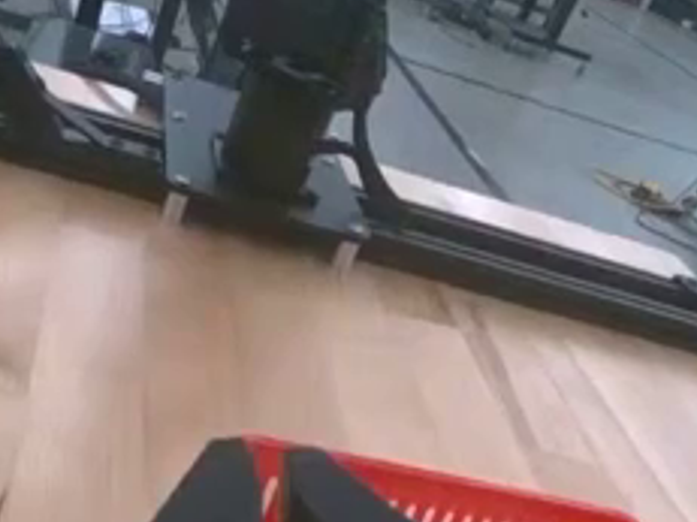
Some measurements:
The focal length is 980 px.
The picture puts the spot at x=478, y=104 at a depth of 426.3 cm.
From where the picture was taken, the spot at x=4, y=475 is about 32.8 cm away.
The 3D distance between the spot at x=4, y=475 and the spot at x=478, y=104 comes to 404.9 cm.
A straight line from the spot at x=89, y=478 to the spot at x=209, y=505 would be 27.9 cm long.
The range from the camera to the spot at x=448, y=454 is 46.1 cm.
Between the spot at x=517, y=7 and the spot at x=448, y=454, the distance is 466.5 cm.
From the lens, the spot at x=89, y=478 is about 34.5 cm away.
